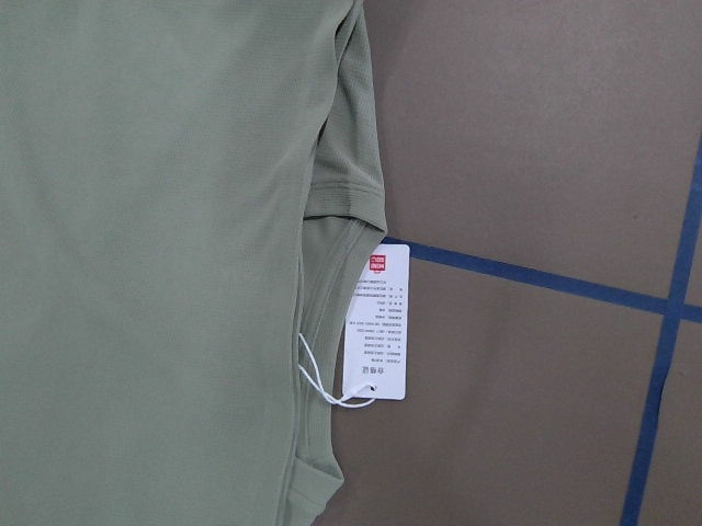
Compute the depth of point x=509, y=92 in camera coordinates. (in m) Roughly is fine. 0.34 meters
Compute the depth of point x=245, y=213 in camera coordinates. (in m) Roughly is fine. 0.34 meters
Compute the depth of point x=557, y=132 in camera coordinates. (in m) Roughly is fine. 0.33 meters
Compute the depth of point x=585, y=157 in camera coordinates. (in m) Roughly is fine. 0.33 meters
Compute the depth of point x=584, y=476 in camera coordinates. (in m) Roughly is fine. 0.31 meters
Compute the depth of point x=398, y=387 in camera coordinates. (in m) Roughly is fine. 0.32 meters
